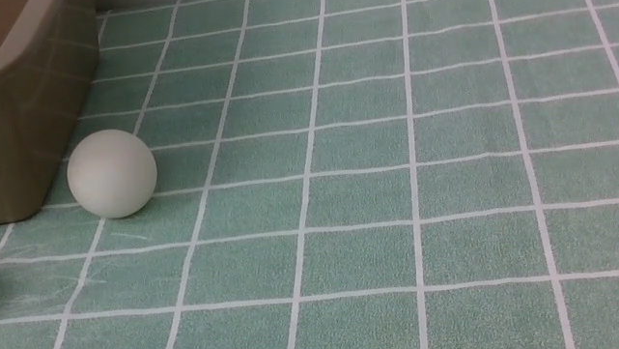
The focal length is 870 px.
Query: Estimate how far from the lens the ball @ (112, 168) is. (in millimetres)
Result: 380 millimetres
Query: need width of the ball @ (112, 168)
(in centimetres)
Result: 3.9 centimetres
